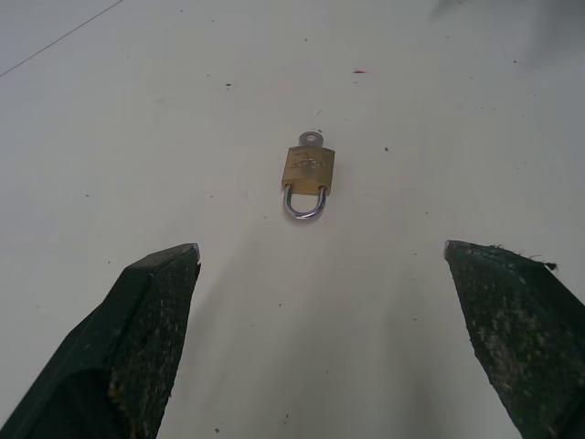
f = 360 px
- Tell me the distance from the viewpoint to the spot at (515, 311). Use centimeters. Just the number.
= 7.1
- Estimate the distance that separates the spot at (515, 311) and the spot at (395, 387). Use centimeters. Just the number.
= 6.1
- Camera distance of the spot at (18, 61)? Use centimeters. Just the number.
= 23.7
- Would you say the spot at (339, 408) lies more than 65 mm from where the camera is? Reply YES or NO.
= YES
